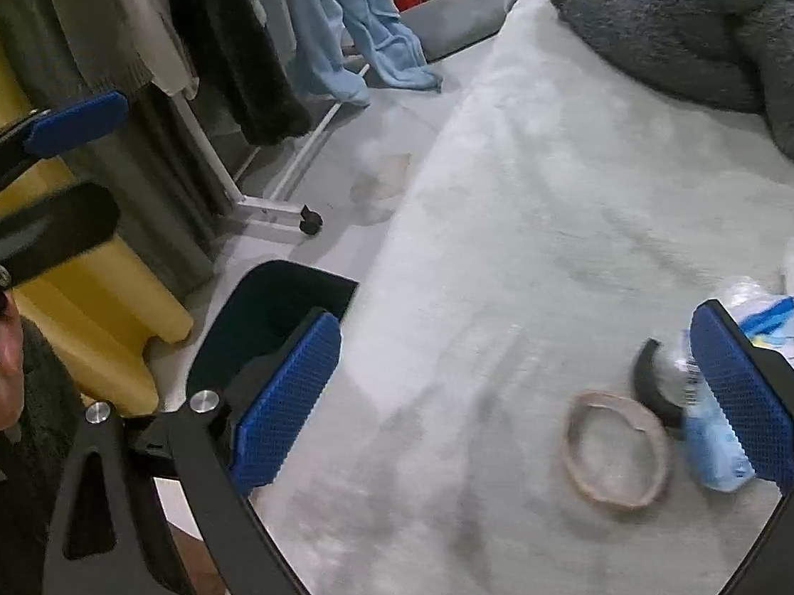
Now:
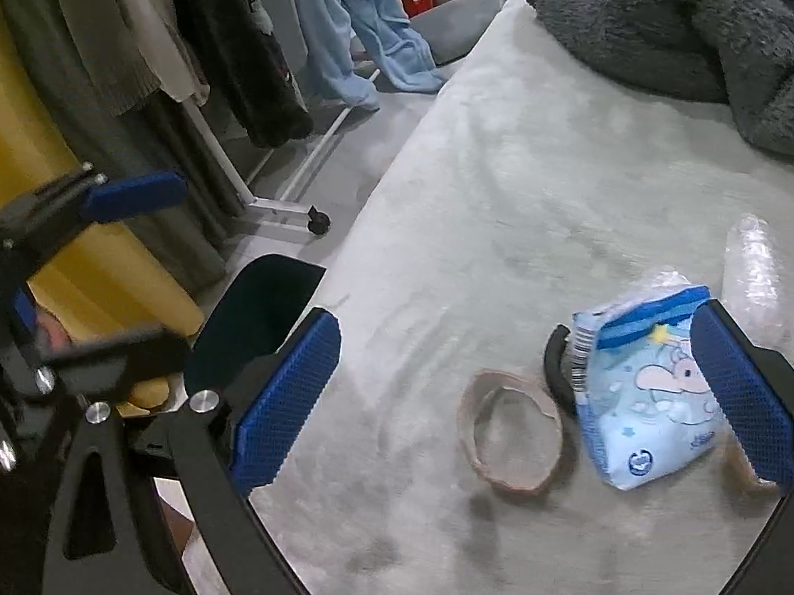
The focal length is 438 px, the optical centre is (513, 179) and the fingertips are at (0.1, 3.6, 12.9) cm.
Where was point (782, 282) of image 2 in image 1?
out of view
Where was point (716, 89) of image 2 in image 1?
[751, 99]
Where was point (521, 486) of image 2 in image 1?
[624, 504]
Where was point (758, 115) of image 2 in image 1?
out of view
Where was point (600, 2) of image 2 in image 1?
[645, 9]
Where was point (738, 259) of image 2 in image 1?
out of view
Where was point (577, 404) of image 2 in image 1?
[687, 418]
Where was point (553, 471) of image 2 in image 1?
[658, 486]
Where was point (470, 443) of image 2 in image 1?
[571, 465]
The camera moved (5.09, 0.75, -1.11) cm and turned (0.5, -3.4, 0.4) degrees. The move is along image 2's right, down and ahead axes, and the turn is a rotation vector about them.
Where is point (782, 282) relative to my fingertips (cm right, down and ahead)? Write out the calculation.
In image 1: out of view, so can't triangulate
Depth by eye ≈ 19.9 cm
Right of the camera ≈ 14.5 cm
Down from the camera ≈ 5.6 cm
Offset = (right, down, depth) - fingertips = (14.5, 5.6, 19.9) - (0.1, 3.6, 12.9) = (14.4, 2.0, 7.0) cm
If I closed now, would that point be between the fingertips? no
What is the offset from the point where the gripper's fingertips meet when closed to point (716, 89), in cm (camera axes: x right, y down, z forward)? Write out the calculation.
In image 1: (751, 99)
Lens distortion: too large to triangulate
Depth by eye ≈ 31.2 cm
Right of the camera ≈ 15.9 cm
Down from the camera ≈ -7.1 cm
Offset = (right, down, depth) - fingertips = (15.9, -7.1, 31.2) - (0.1, 3.6, 12.9) = (15.8, -10.7, 18.3) cm
If I closed now, would that point be between the fingertips? no
